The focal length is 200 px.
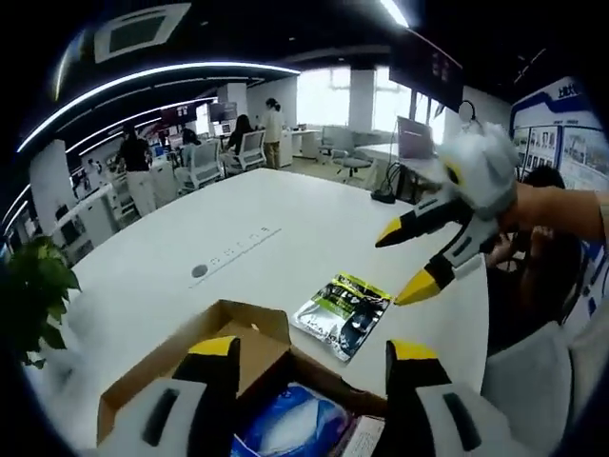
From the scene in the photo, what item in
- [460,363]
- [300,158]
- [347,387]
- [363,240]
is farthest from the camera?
[300,158]

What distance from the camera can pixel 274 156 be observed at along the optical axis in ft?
10.448

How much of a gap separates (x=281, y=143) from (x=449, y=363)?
12.780 ft

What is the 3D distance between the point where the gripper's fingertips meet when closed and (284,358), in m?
0.091

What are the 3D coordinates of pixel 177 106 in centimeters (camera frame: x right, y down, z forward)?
(-196.4, -204.0, 181.4)

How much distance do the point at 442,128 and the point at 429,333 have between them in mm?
4069

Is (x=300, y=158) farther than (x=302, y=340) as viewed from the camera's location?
Yes

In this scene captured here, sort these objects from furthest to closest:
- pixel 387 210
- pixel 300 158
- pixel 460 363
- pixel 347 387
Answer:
pixel 300 158 → pixel 387 210 → pixel 460 363 → pixel 347 387

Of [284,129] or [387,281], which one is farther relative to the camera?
[284,129]

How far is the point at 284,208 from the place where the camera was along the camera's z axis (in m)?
0.650

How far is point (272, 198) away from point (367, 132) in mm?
3968

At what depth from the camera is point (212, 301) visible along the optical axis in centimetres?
33.6

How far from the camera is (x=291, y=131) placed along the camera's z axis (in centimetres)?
356.6

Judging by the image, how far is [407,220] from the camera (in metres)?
0.224

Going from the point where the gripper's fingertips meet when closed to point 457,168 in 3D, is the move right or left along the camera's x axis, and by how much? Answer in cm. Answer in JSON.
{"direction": "right", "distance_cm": 12.8}

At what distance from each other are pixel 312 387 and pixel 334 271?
0.252 m

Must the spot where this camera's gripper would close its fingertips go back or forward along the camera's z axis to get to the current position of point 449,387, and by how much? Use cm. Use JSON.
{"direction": "back", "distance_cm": 7.1}

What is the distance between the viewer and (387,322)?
0.310 m

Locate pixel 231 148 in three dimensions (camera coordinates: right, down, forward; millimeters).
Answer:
(-1207, -1464, 2490)

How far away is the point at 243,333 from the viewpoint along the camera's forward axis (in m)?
0.245

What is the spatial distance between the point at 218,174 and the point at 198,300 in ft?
8.106

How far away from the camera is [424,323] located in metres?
0.301

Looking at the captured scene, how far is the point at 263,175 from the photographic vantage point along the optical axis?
973mm

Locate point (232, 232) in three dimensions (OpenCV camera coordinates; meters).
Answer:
(-0.228, -0.043, 0.527)

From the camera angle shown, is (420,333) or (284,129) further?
(284,129)

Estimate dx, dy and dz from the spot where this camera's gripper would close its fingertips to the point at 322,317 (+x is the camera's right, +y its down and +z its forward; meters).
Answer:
(0.015, 0.064, 0.193)

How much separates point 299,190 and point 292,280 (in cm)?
48.8
